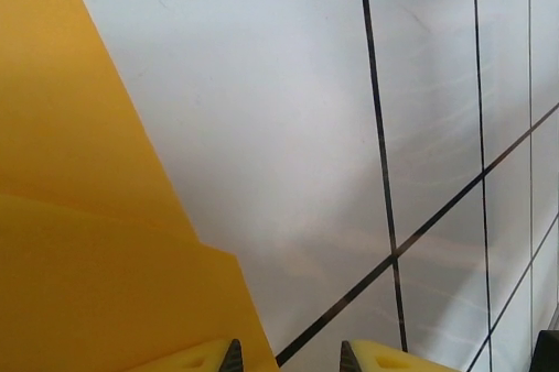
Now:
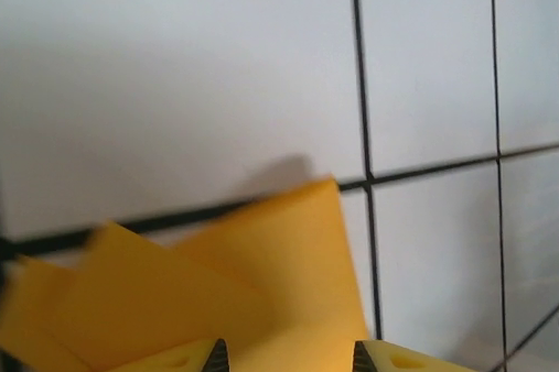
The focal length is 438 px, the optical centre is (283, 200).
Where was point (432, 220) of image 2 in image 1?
[217, 37]
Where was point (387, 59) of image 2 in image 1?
out of view
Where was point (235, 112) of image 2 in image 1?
out of view
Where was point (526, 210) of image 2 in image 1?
[417, 49]
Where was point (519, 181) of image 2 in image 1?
[403, 2]
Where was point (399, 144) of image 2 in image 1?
out of view
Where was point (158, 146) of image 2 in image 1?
out of view
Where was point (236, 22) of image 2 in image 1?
out of view
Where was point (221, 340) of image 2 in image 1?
on the gripper
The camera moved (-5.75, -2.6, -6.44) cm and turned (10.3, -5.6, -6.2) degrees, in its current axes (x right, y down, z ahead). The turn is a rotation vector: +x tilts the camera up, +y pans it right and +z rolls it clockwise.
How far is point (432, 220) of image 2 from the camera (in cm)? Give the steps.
Match in image 1: (217, 37)
Lens distortion: small
Without the rotation = (217, 37) rotated by (-10.3, 5.6, 6.2) degrees = (275, 119)
Disparity in x = 275 - 432 = -157 px
Pixels from centre = 275 - 283 = -8 px
Depth = (focal length * move right - pixels from centre * move ahead) / disparity = (438 * (-5.75) - (-8) * (-6.44)) / (-157) = (-2518.5 - 51.52) / (-157) = -2570.02 / (-157) = 16.4 cm
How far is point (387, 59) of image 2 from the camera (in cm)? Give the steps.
Match in image 1: out of view, so can't triangulate
Estimated depth: about 14.1 cm
